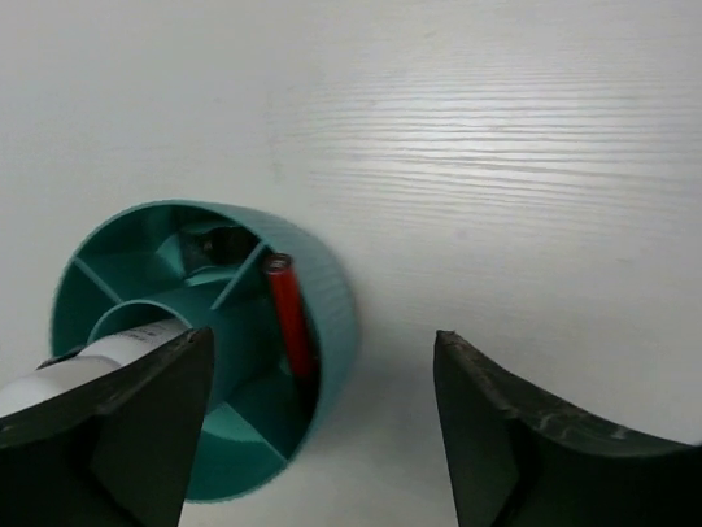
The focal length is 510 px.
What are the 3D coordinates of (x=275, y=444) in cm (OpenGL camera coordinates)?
(-3.6, -8.6, -23.7)

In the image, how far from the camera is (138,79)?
34.1cm

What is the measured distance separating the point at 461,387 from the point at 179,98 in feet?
0.967

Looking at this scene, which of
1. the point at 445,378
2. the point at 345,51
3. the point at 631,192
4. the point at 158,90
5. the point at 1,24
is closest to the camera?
the point at 445,378

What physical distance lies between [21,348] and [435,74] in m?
0.357

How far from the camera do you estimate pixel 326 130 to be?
314 millimetres

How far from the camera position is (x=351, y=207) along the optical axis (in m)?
0.314

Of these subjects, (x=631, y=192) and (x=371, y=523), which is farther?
(x=371, y=523)

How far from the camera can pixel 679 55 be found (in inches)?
10.63

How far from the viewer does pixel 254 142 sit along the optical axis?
0.325 meters

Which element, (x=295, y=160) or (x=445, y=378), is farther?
(x=295, y=160)

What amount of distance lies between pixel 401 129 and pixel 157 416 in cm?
24.0

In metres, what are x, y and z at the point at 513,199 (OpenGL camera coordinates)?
(0.092, 0.036, -0.293)

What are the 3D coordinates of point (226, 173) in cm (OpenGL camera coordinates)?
(-8.1, 5.8, -33.1)

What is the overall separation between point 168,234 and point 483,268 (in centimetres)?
18.7

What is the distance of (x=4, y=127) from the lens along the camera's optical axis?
36.8cm

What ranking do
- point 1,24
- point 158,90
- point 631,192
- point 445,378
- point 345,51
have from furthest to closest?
point 1,24 > point 158,90 > point 345,51 > point 631,192 > point 445,378

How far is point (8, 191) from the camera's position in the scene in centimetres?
37.1

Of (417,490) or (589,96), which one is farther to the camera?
(417,490)

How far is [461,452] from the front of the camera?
0.368 feet

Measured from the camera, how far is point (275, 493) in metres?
0.339

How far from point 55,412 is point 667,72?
12.31 inches

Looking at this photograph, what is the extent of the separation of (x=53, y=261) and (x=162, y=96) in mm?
146
